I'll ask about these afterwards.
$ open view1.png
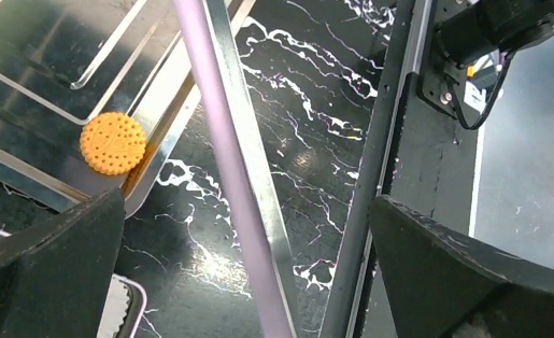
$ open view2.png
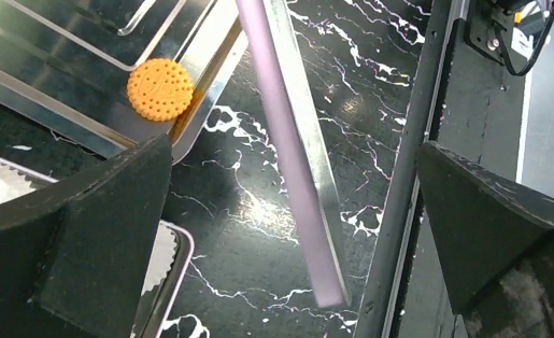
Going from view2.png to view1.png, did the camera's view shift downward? no
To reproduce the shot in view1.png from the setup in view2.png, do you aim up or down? up
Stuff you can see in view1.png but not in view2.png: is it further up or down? up
